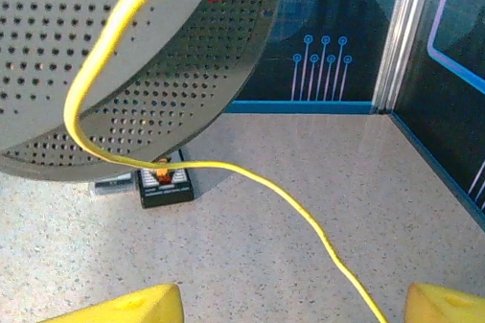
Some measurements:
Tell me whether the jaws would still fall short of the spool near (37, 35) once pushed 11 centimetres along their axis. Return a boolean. False
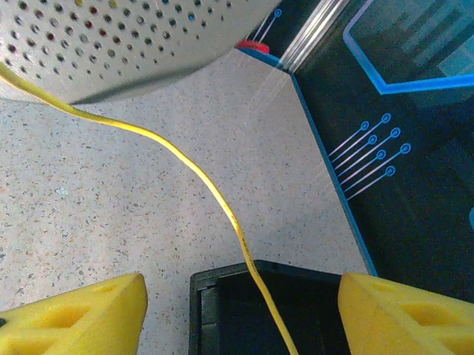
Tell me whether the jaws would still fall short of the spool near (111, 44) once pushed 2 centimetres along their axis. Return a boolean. True
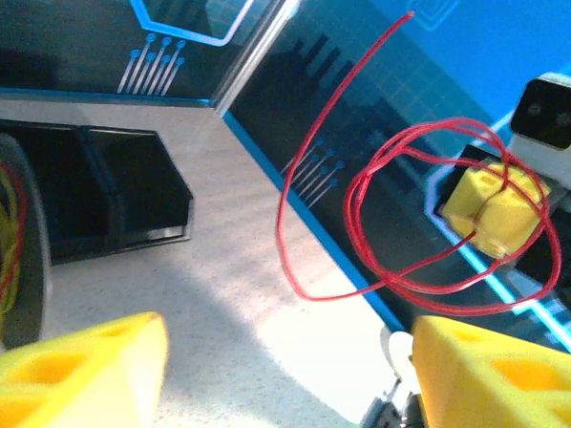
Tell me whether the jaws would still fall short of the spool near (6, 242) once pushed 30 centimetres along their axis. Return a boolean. False
